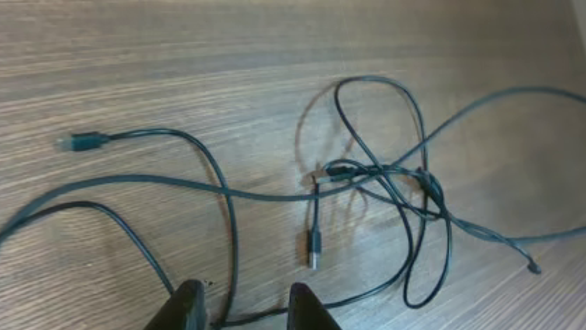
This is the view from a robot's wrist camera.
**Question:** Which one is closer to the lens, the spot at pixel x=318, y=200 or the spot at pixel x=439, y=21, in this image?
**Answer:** spot at pixel x=318, y=200

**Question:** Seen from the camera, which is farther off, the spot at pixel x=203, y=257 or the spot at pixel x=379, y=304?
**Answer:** spot at pixel x=379, y=304

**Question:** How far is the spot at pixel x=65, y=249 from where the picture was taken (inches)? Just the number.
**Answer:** 9.7

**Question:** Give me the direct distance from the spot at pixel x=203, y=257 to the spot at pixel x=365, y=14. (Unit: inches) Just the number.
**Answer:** 11.5

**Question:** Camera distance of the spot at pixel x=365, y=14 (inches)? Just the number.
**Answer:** 17.8

